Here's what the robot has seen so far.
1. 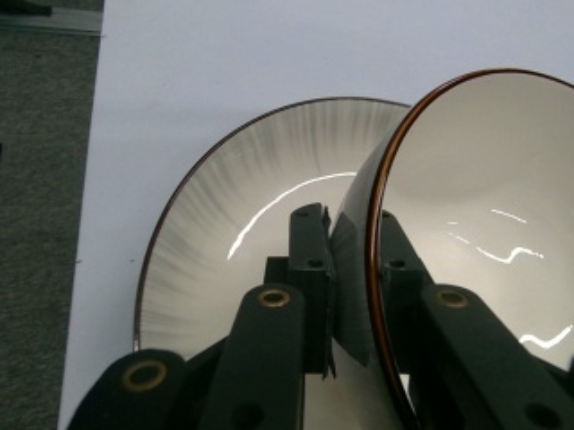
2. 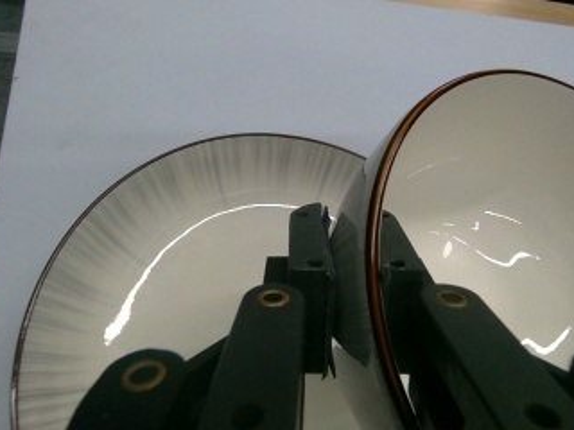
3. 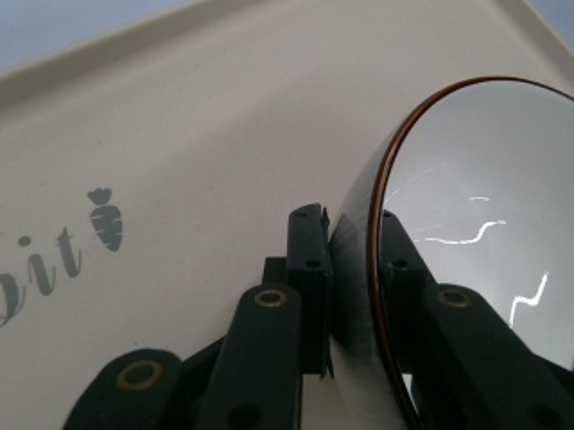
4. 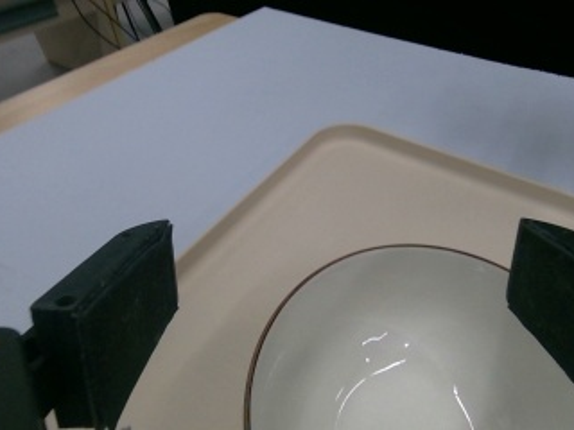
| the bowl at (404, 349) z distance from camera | 6.8 inches. |
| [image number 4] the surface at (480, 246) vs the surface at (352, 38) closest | The surface at (480, 246). |
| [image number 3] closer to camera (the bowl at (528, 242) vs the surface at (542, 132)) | The surface at (542, 132). |
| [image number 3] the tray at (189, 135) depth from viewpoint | 5.4 inches. |
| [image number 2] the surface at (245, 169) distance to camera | 7.2 inches. |
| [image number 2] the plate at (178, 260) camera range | 6.6 inches. |
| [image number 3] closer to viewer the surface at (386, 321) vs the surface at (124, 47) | The surface at (386, 321). |
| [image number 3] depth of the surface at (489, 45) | 8.5 inches. |
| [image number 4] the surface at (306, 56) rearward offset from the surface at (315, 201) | 6.3 inches. |
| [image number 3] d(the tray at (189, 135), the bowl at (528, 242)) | 4.7 inches. |
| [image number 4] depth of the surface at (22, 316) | 8.2 inches. |
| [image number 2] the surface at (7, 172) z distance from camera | 7.0 inches. |
